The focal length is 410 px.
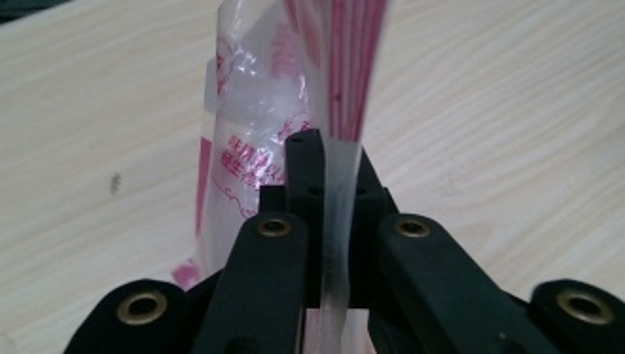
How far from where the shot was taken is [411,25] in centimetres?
34.0

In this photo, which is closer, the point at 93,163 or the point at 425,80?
the point at 93,163

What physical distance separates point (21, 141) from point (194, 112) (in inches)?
4.97

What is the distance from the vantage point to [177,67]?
0.32 metres

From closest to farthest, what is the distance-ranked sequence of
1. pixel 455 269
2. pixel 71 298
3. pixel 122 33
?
pixel 455 269 → pixel 71 298 → pixel 122 33

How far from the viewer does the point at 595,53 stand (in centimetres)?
31.9

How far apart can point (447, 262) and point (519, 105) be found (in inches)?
10.48

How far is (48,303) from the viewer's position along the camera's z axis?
0.23m

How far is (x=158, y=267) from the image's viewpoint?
0.24 metres

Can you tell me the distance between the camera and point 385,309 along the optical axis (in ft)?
0.25

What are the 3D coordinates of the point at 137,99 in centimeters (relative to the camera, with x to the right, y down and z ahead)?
(-13.3, -5.9, 30.3)

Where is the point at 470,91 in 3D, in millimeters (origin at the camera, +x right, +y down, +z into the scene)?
(114, -62, 302)

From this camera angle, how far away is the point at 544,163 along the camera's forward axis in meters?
0.27

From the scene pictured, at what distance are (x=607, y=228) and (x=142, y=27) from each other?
37.0 centimetres

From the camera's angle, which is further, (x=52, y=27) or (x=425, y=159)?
(x=52, y=27)

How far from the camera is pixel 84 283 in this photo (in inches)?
9.16

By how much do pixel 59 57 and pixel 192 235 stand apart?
21.1cm
